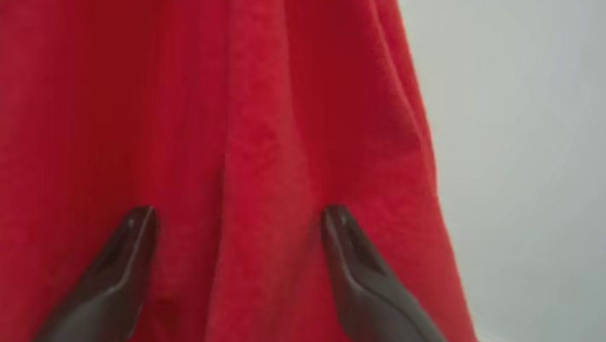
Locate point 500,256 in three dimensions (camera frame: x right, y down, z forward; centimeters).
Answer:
(27.3, 11.9, 59.7)

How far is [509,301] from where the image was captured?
2.008 feet

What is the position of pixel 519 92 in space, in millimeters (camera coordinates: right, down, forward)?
(253, -91, 526)

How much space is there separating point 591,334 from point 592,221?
0.17m

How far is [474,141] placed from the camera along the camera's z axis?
1.874 ft

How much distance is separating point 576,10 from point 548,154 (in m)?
0.16

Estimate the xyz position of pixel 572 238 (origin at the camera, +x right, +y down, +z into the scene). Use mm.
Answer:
(334, 86, 543)

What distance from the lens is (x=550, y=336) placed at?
1.954 feet

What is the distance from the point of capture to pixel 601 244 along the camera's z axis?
1.727 ft

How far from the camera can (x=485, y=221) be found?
597mm

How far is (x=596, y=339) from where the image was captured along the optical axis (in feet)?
1.84

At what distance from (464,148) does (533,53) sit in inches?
5.31

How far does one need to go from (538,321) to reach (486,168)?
23.5 centimetres

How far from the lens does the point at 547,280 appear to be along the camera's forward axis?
574 millimetres

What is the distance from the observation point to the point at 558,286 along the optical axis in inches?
22.39

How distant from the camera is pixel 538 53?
50.4cm
